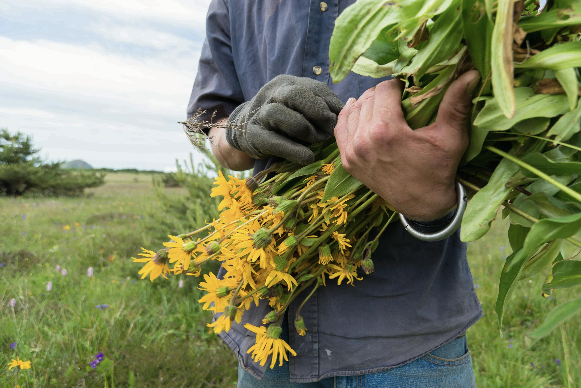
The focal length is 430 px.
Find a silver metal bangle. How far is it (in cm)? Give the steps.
Position in the image: (450, 225)
Edges: (415, 237), (468, 201)
Apparent span = sqrt((468 - 415)^2 + (237 - 201)^2) = 64 px
Actual span: about 7.4 cm
Depth = focal length * actual span / apparent span = 430 * 7.4 / 64 = 49.7 cm
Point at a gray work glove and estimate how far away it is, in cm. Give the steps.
Position in the image: (284, 118)
Edges: (226, 139), (340, 100)
Apparent span = sqrt((340 - 226)^2 + (139 - 100)^2) = 120 px
Actual span: about 16.5 cm
Depth = focal length * actual span / apparent span = 430 * 16.5 / 120 = 59.1 cm
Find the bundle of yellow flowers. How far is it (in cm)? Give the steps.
Position in the image: (278, 243)
Edges: (143, 278), (370, 192)
Apparent span = sqrt((370 - 143)^2 + (278 - 192)^2) = 243 px
Actual span: about 31.6 cm
Depth = focal length * actual span / apparent span = 430 * 31.6 / 243 = 55.9 cm
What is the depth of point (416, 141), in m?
0.451
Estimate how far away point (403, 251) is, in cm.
66.8
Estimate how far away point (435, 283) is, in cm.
69.5
